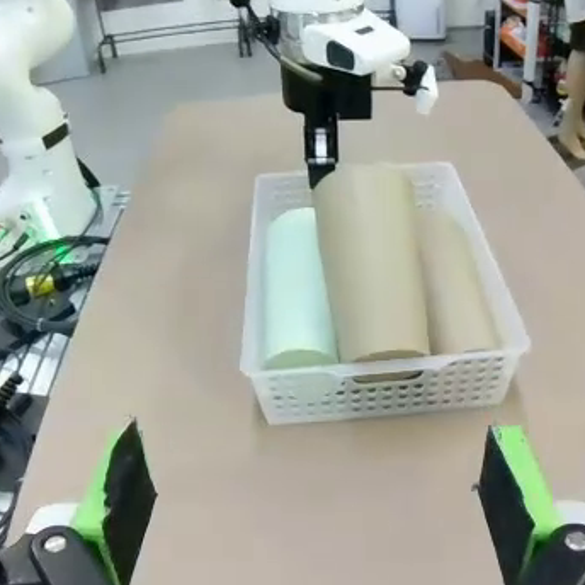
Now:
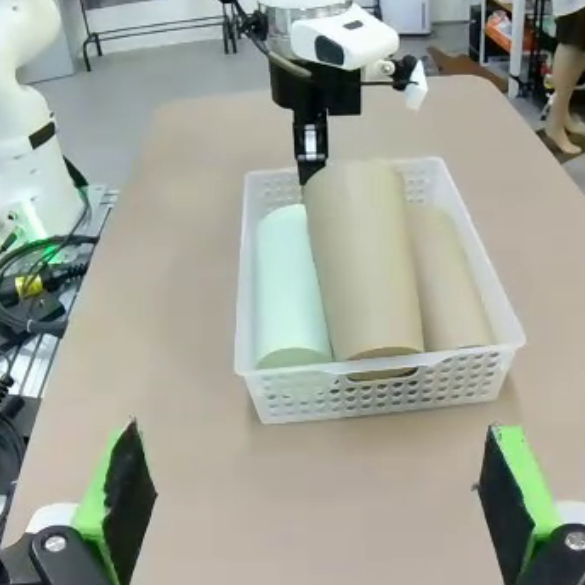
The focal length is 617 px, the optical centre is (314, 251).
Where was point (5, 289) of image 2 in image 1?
[17, 288]
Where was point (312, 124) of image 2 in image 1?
[322, 128]
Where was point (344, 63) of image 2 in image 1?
[354, 68]
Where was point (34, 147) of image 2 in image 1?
[47, 147]
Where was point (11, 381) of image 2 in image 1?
[20, 379]
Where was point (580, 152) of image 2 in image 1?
out of view
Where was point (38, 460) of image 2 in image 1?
[45, 456]
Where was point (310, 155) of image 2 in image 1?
[320, 159]
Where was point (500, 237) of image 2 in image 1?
[509, 242]
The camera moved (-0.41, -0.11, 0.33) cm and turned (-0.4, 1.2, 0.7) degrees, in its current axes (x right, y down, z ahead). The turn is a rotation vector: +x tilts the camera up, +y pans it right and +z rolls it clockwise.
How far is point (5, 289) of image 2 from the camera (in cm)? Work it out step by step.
In image 1: (17, 288)
Lens distortion: too large to triangulate
Depth ≈ 82.1 cm
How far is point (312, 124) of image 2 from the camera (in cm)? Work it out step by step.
In image 1: (322, 128)
Lens distortion: small
With the camera's turn undone = (322, 128) rotated by (0.4, -1.2, -0.7) degrees = (308, 124)
Shift in x = 308 - 312 = -4 px, too small to triangulate
Depth ≈ 55.8 cm
